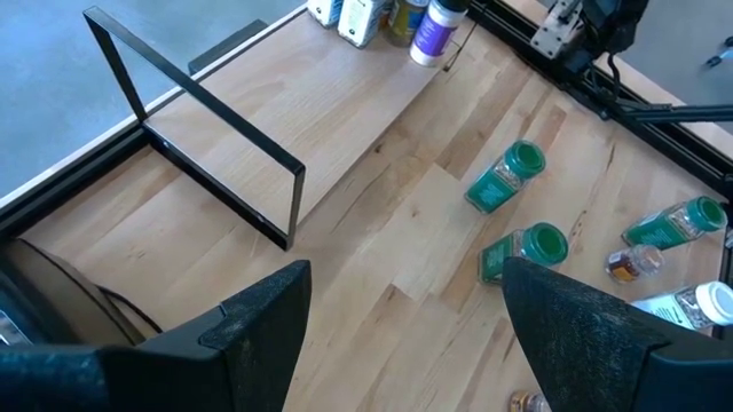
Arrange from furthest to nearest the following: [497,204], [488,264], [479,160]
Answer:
1. [479,160]
2. [497,204]
3. [488,264]

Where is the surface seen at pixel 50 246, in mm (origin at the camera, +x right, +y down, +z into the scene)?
(-309, 36, 357)

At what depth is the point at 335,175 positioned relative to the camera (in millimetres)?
416

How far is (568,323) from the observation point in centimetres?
7.5

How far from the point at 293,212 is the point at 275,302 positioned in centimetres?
24.1

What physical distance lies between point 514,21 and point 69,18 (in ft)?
5.239

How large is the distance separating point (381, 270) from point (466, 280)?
0.354ft

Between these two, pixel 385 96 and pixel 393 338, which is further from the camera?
pixel 385 96

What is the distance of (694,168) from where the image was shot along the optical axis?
65.1cm

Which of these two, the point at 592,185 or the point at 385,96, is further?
the point at 592,185

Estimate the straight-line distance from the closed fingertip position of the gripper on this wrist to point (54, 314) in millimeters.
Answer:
221

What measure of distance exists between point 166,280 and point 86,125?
1181mm

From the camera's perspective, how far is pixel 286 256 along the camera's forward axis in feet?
1.347

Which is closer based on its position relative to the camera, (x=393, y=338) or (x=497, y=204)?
(x=393, y=338)

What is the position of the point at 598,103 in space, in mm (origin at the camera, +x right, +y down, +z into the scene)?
(409, -188, 655)

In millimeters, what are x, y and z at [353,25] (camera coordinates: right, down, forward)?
(-20, -234, 471)

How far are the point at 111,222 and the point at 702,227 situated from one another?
0.683 metres

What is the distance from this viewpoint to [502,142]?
56.8 cm

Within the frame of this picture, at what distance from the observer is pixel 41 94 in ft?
4.031

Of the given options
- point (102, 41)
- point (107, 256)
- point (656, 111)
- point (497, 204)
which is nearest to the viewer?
point (102, 41)

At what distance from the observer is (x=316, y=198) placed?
0.399 m

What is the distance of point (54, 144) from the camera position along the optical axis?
1172 millimetres

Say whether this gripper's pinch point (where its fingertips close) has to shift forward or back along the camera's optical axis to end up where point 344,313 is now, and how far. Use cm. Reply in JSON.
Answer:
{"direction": "forward", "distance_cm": 29.1}

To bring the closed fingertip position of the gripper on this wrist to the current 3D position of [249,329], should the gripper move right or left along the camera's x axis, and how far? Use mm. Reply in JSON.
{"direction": "left", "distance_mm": 31}

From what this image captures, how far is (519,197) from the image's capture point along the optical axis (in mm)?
530

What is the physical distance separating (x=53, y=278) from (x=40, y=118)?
50.97 inches

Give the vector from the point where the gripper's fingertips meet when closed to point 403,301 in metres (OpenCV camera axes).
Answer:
(0.030, 0.086, 0.312)
